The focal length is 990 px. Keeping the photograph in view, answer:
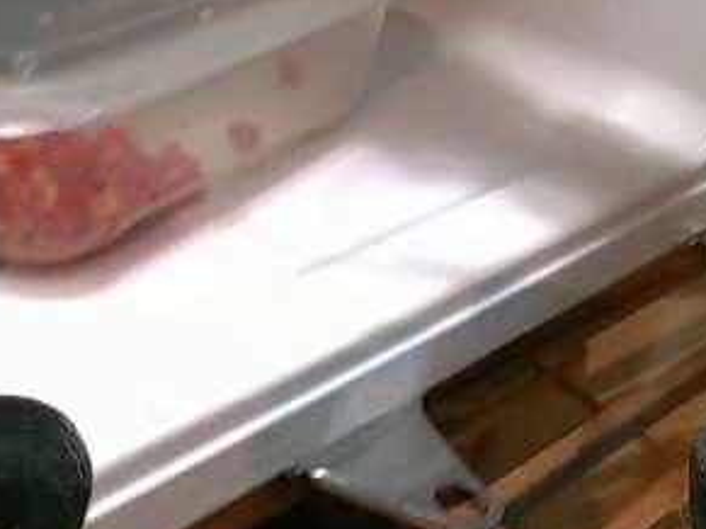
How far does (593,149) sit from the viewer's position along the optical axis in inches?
14.27

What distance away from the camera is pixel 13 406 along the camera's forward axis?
8.8 centimetres

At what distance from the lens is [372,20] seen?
33.0 centimetres

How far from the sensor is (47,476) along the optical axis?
3.38 inches

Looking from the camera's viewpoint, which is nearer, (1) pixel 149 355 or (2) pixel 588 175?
(1) pixel 149 355

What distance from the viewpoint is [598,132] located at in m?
0.372

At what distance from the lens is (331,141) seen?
0.342 m

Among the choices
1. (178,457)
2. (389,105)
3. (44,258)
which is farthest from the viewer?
(389,105)

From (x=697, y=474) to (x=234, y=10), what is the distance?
216 millimetres

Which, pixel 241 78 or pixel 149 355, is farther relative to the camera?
pixel 241 78

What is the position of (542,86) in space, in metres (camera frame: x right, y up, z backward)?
(0.073, 0.068, -0.396)

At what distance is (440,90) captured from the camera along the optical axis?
0.385 m

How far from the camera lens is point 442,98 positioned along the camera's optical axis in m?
0.380

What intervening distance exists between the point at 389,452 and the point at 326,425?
0.023 m

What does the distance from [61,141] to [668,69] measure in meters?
0.236

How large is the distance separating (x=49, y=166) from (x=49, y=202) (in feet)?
0.037

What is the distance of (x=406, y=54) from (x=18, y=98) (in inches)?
8.20

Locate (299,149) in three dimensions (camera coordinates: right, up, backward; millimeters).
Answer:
(-18, 37, -329)

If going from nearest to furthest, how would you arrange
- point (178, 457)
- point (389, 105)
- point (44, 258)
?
point (178, 457)
point (44, 258)
point (389, 105)

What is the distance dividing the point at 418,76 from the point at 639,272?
0.369ft

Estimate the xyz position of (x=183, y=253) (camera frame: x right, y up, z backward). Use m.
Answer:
(-0.049, 0.003, -0.284)

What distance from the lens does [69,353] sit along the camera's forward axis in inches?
9.60
